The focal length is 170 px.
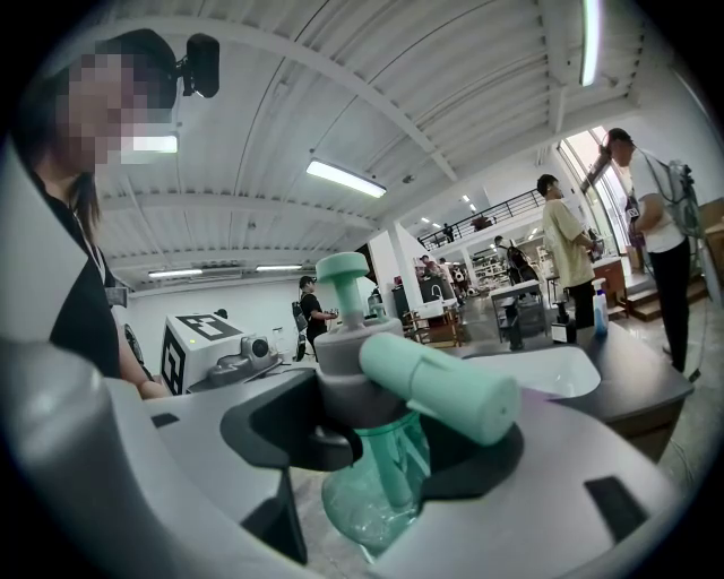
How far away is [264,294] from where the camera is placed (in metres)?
4.644

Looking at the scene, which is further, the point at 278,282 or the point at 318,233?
the point at 278,282

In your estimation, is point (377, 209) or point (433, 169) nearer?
point (433, 169)

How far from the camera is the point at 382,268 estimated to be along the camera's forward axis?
426.2 centimetres

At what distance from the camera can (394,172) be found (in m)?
2.304

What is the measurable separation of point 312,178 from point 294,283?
3.818 meters

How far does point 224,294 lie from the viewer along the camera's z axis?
3.956m

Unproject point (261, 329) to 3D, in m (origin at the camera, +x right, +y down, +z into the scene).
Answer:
(-3.033, 1.185, 4.450)

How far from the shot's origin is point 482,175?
7.279 feet

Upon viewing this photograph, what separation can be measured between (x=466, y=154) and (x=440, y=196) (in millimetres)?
859

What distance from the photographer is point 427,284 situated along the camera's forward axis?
331.1 centimetres

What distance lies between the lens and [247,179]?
164.2cm

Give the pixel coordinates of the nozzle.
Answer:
(442, 385)

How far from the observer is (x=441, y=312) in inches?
97.65

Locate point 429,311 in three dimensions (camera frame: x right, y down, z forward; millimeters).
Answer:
(972, 347, 2518)

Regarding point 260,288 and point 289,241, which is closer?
point 289,241

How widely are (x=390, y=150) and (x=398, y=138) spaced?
20.7 cm

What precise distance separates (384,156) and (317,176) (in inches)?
37.15
